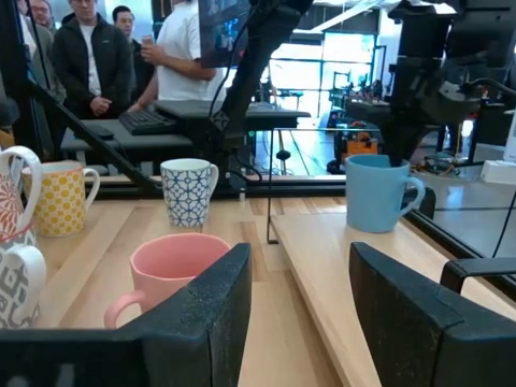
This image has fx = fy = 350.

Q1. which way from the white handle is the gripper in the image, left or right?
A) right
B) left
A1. A

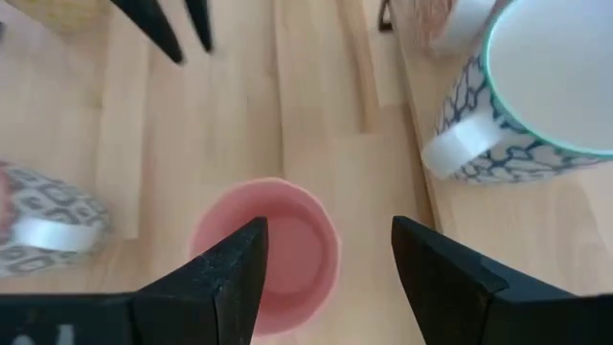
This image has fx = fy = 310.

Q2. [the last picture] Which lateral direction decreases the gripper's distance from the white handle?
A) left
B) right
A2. B

